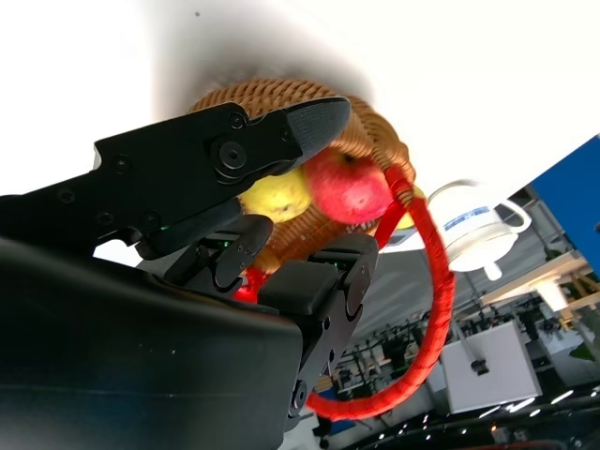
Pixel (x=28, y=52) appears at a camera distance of 7.6 inches.
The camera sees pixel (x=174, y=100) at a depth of 9.8 inches.
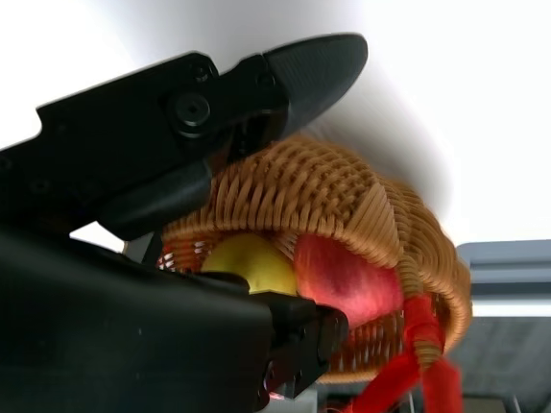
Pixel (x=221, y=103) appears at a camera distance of 3.0 inches.
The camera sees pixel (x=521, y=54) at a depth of 6.1 inches.
